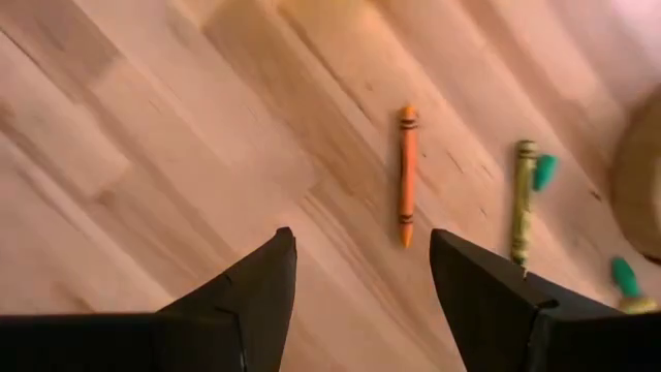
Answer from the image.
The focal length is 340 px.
[request] To line the yellow-green crayon @ column 527, row 148 up vertically with the orange crayon @ column 409, row 115 in the picture, must the yellow-green crayon @ column 527, row 148 slide to the right?
[reply] no
[request] Looking from the camera, on which side of the orange crayon @ column 409, row 115 would you fail to find the yellow-green crayon @ column 527, row 148, right or left?
[reply] left
